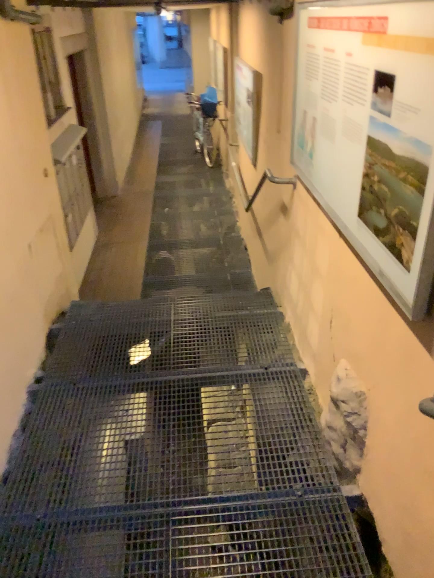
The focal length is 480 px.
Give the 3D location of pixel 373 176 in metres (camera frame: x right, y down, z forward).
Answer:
(0.57, -0.39, 1.74)

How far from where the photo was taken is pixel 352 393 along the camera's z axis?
219cm

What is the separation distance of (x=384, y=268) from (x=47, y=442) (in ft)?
6.41

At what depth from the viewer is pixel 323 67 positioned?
233cm

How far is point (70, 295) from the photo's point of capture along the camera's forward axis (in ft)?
13.5

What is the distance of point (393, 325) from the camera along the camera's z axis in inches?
68.0

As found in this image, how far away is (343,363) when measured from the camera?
2312 mm

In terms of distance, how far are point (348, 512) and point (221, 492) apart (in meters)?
0.59

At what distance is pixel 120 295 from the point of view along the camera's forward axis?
4598 millimetres

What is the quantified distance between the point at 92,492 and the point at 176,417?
1.95ft

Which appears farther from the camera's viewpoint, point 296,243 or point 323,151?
point 296,243

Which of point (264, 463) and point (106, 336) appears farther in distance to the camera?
point (106, 336)

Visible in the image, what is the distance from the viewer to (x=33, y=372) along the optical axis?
305 centimetres

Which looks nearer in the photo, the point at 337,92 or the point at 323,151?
the point at 337,92

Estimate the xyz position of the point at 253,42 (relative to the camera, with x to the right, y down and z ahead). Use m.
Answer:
(0.35, -2.25, 4.45)

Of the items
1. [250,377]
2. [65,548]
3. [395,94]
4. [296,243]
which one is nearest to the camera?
[395,94]

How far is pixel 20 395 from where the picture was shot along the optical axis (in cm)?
280

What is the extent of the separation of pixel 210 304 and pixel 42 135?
69.1 inches

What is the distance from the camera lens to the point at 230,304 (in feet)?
12.1

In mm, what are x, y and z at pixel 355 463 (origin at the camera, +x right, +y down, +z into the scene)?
(656, 851, 2244)

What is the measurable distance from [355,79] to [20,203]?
6.78ft

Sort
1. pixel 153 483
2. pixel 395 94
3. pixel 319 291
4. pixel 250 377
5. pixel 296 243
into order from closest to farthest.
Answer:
pixel 395 94 < pixel 153 483 < pixel 319 291 < pixel 250 377 < pixel 296 243

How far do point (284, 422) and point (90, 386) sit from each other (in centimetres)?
121
